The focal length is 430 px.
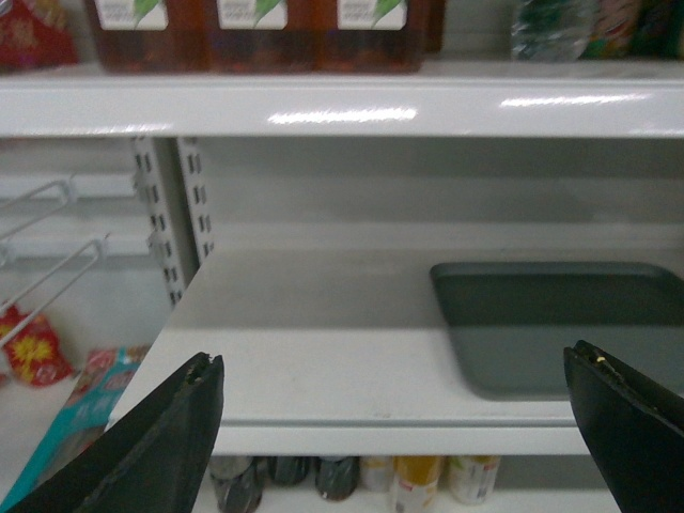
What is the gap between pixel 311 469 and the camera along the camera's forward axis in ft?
2.136

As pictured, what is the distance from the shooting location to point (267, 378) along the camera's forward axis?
17.83 inches

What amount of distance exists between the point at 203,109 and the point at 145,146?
1.327 feet

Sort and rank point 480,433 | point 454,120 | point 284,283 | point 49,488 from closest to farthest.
point 49,488 → point 454,120 → point 480,433 → point 284,283

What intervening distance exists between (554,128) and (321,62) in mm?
153

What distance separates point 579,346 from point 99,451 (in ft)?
0.318

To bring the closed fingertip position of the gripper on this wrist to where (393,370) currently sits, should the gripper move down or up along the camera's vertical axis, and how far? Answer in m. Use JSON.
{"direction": "down", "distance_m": 0.089}

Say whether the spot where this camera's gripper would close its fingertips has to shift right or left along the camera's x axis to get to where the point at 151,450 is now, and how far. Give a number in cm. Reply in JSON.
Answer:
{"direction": "left", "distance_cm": 4.3}

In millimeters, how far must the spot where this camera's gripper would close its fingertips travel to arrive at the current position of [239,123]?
211

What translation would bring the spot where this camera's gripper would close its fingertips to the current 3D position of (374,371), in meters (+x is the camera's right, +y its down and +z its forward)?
(0.014, 0.090, 0.358)

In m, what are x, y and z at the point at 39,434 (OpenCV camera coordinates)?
(-0.483, 0.262, 0.660)

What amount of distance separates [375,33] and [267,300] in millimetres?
384

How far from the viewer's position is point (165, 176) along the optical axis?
636 mm

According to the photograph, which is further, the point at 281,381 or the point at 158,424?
the point at 281,381

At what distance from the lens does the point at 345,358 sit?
476 mm

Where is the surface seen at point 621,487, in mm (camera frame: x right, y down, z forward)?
(52, 44, 84)

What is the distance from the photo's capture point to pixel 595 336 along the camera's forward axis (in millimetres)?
502

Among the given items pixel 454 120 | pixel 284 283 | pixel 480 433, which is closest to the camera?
pixel 454 120

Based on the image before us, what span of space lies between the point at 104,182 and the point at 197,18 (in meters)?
0.426

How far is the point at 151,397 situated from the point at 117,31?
26.9cm

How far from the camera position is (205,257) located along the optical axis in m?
0.692

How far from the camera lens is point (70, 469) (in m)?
0.066

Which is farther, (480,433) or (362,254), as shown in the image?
(362,254)

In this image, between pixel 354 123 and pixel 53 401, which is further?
pixel 53 401

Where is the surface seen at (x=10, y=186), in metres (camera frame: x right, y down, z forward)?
(-0.470, -0.108, 0.589)

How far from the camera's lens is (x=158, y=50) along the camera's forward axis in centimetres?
26.7

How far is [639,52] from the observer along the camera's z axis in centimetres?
44.2
